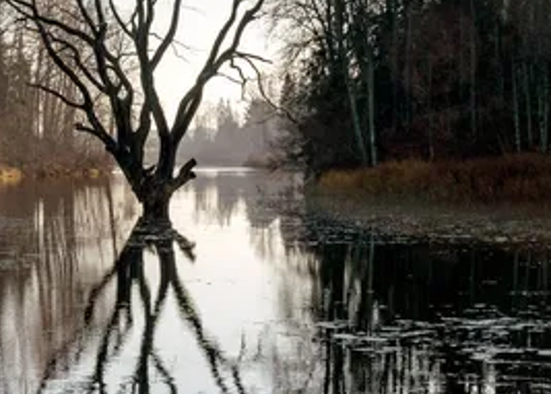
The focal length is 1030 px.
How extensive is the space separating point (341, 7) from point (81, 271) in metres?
25.8

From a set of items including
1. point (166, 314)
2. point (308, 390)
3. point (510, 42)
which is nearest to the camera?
point (308, 390)

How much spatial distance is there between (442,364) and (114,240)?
517 inches

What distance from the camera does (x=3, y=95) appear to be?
2585 inches

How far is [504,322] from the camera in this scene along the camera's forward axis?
35.2ft

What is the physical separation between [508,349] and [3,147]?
57618 millimetres

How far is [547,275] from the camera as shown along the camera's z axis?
46.8 feet

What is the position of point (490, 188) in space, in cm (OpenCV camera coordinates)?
(585, -23, 2908)

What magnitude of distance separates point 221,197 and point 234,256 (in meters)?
25.3

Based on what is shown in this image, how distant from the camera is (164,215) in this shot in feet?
79.9

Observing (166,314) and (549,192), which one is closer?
(166,314)

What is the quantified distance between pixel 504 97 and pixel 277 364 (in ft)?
94.9

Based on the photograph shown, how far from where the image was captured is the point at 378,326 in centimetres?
1064

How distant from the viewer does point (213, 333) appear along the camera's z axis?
10.3 metres

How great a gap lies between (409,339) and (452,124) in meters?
27.8

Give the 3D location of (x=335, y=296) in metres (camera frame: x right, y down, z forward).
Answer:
(0.73, 1.23, 12.93)

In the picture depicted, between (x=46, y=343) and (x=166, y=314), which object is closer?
(x=46, y=343)

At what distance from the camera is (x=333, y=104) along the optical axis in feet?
136

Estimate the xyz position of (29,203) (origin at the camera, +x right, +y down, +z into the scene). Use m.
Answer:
(-8.52, 0.22, 35.27)

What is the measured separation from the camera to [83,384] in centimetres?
784

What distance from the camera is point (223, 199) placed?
41.4m

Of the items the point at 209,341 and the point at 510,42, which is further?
the point at 510,42

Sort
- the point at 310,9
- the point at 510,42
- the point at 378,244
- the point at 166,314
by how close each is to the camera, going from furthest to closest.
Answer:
1. the point at 310,9
2. the point at 510,42
3. the point at 378,244
4. the point at 166,314
